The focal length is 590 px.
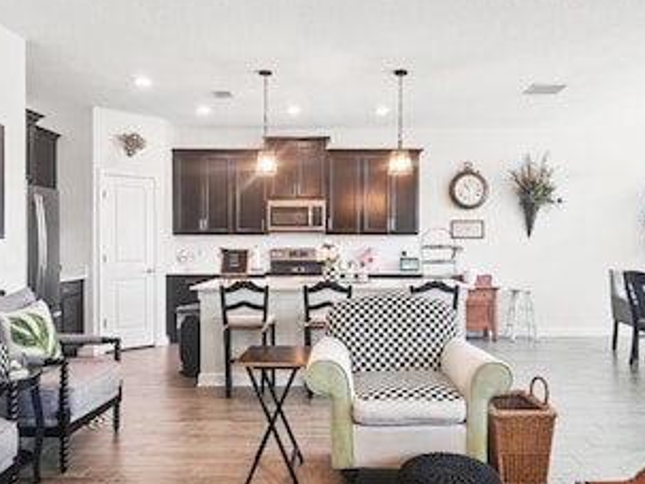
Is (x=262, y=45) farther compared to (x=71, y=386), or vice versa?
(x=262, y=45)

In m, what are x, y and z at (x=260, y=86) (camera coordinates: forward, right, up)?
(5.92, -0.62, 1.56)

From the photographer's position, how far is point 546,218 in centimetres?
815

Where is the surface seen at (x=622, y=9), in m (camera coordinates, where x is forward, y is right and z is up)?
(3.92, 2.01, 1.56)

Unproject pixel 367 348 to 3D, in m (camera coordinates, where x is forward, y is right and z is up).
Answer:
(3.78, 0.29, -0.68)

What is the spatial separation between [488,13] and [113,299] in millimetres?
5264

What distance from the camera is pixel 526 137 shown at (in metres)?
8.14

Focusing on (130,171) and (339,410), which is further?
(130,171)

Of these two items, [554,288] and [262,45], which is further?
[554,288]

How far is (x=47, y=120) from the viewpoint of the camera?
6921 millimetres

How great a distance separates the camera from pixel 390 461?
3.10 metres

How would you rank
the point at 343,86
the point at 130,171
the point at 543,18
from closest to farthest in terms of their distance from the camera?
the point at 543,18
the point at 343,86
the point at 130,171

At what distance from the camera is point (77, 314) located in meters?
6.58

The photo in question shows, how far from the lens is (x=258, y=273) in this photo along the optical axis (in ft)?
25.7

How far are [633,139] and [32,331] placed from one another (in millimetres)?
7810

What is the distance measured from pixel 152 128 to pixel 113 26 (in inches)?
131

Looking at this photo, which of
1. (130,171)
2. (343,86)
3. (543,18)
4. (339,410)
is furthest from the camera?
(130,171)

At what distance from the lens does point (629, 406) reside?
15.4 feet

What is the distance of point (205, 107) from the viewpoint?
6869 millimetres

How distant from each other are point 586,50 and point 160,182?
17.2 ft

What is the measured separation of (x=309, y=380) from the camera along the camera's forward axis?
3.10 m

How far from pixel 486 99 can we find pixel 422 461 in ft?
15.4

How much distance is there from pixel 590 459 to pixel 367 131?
5536 millimetres
